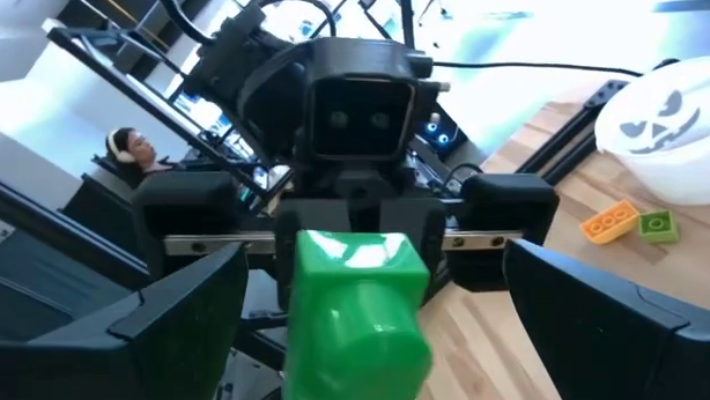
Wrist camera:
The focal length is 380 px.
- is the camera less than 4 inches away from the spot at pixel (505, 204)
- no
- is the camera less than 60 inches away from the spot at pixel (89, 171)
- no
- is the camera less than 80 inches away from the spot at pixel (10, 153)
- no
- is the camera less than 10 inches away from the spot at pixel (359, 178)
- yes
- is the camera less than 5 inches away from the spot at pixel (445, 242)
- no
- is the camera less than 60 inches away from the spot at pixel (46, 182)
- no
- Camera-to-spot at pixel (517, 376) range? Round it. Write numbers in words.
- nineteen inches
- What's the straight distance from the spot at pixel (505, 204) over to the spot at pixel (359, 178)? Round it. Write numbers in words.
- three inches
